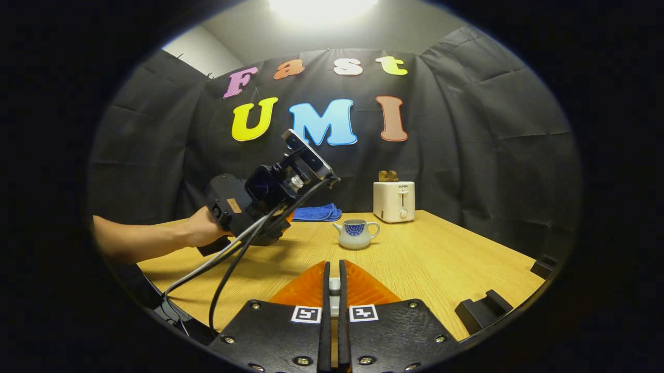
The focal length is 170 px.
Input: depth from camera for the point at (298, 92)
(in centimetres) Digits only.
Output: 78.8
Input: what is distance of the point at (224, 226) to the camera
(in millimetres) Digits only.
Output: 173
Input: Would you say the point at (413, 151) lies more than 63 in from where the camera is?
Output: no
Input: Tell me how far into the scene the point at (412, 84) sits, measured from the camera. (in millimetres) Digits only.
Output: 733
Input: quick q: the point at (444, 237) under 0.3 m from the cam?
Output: no
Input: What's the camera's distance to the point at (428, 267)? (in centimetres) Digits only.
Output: 23.6
